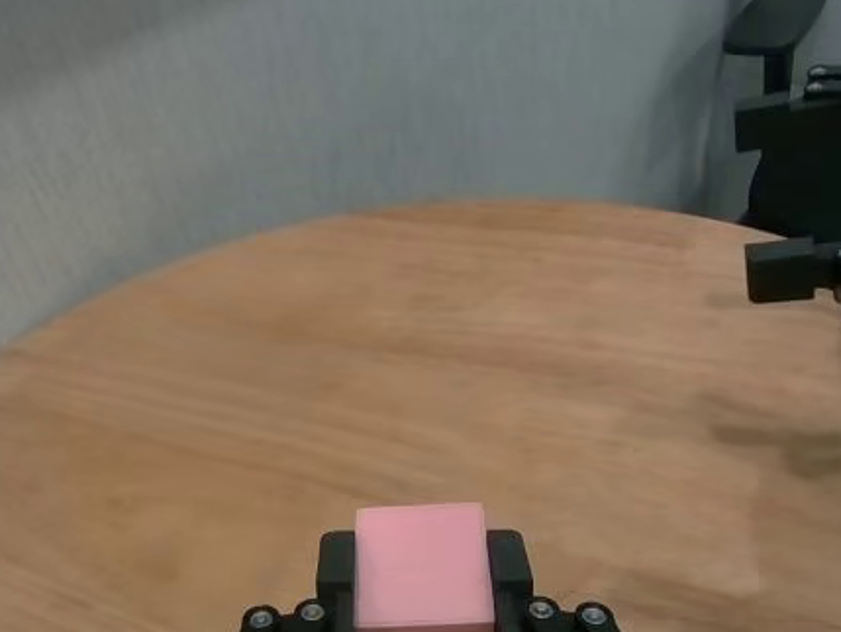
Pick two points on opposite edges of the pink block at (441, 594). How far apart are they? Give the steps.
True size ≈ 2.9 cm
Endpoints: (355, 594), (491, 594)
Size in the image = 491 − 355 = 136 px
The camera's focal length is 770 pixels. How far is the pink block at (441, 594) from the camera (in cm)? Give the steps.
Depth = focal length × true size / size in the image = 770 × 2.9 / 136 = 16.4 cm
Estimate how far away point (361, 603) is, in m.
0.164
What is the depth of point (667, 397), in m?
0.322
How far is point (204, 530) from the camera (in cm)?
30.9
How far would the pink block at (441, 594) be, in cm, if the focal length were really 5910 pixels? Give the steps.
Depth = focal length × true size / size in the image = 5910 × 2.9 / 136 = 126.0 cm
